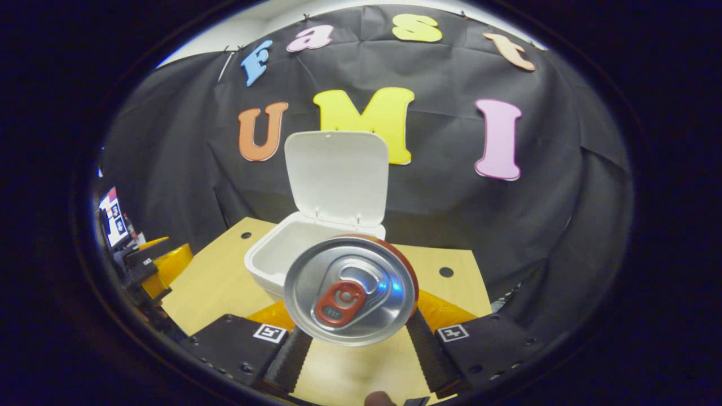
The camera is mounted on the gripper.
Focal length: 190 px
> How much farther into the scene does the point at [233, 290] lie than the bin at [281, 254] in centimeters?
The camera's distance to the point at [233, 290] is greater than its distance to the bin at [281, 254] by 9.4cm.
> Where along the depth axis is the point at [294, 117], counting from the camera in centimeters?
From where the picture was taken, the point at [294, 117] is about 57.7cm away.
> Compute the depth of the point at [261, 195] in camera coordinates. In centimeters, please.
The distance from the camera to the point at [261, 195] comes out to 75.4cm.
